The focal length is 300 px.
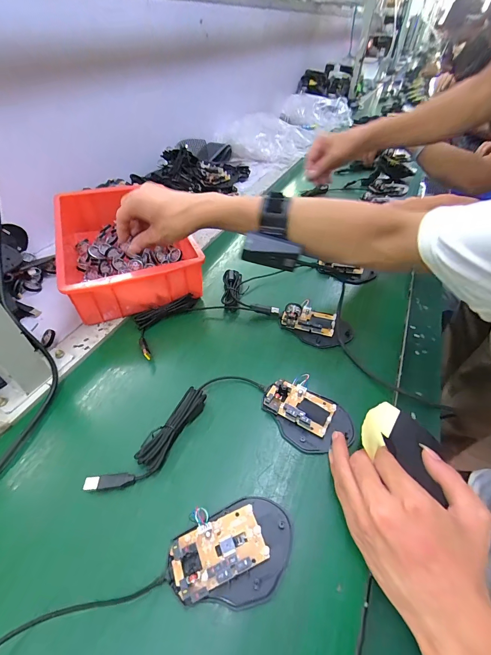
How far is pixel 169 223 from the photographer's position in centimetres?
37.8

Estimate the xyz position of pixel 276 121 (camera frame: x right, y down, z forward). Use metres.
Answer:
(0.106, -0.715, 1.042)

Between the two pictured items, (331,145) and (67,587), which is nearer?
(67,587)

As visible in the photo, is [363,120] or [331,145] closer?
[331,145]

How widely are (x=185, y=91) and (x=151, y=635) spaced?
148.0 cm

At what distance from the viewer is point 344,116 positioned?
1297 millimetres

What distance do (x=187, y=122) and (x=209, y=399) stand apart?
141.4 cm

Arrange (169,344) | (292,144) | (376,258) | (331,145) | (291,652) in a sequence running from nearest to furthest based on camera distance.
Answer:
(291,652)
(376,258)
(169,344)
(331,145)
(292,144)

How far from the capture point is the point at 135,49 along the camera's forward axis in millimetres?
914

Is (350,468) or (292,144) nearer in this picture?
(350,468)

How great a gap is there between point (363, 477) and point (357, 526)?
0.039 metres

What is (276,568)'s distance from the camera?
0.256 m

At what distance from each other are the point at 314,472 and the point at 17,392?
367 mm

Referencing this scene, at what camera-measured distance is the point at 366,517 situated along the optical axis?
0.793ft

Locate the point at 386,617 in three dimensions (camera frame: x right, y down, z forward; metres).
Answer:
(0.115, 0.236, 0.245)

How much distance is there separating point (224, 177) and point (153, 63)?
1.834 ft

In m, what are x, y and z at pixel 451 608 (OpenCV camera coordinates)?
(0.142, 0.193, 0.206)

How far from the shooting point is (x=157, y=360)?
0.432 meters

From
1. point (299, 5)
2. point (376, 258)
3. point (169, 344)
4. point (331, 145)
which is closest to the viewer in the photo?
point (376, 258)

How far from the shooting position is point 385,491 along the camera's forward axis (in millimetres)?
243

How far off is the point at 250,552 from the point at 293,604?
0.048 meters

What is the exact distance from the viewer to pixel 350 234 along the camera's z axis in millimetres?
349

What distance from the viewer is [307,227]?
0.353 meters
